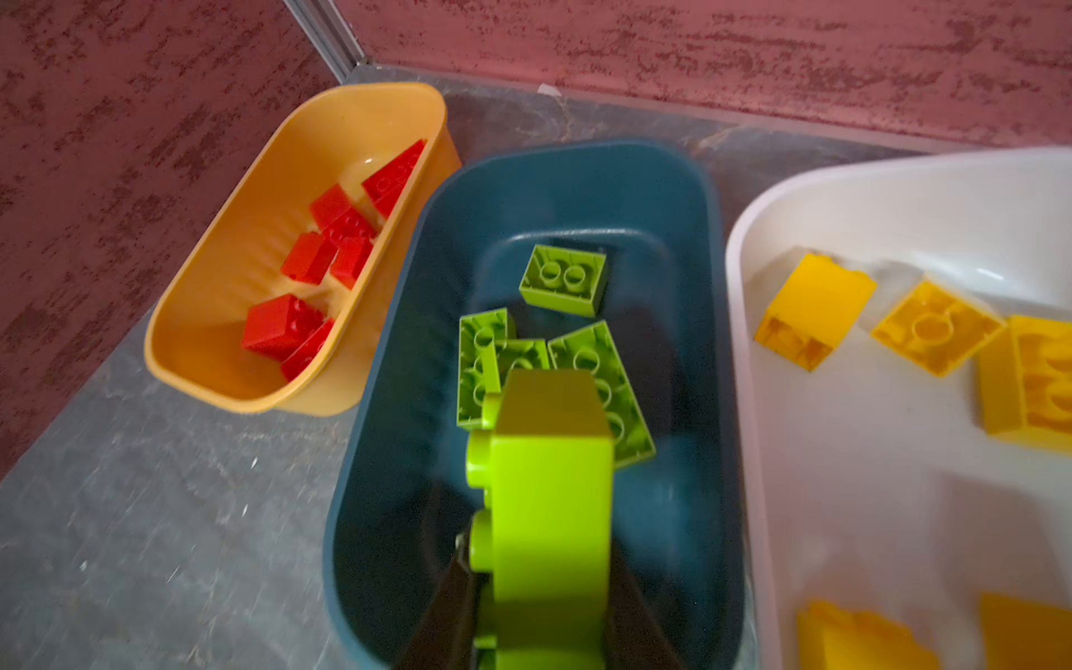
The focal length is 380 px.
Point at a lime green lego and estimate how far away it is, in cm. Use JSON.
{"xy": [563, 282], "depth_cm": 23.7}
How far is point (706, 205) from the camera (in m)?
0.18
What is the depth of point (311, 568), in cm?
22.7
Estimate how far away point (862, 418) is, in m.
0.18
